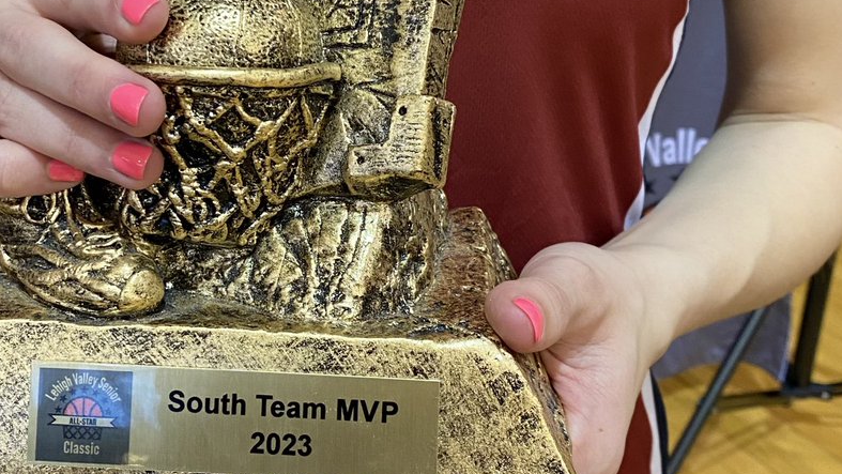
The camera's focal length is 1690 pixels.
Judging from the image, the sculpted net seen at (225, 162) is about 86mm long.
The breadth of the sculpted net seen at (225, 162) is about 57mm.
